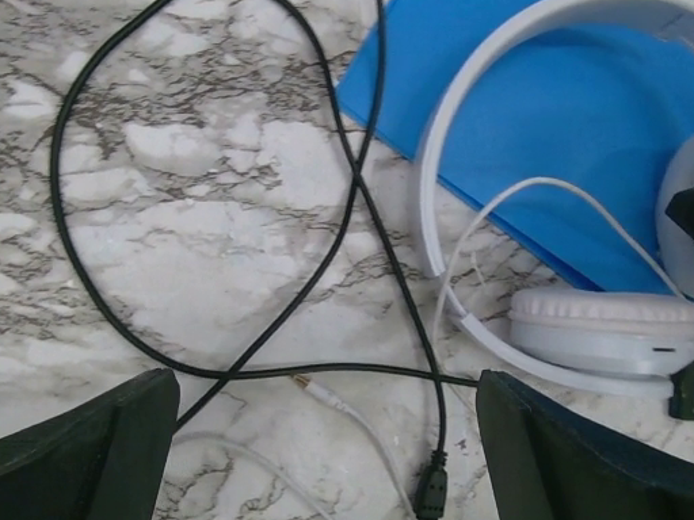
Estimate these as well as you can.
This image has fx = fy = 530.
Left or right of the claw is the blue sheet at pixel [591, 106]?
Right

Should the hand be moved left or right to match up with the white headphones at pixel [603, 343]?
Right

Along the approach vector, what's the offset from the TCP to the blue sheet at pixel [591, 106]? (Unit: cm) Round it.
Roughly 20 centimeters

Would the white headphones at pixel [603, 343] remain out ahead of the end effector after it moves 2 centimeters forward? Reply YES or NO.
YES

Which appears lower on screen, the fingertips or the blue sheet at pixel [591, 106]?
The fingertips

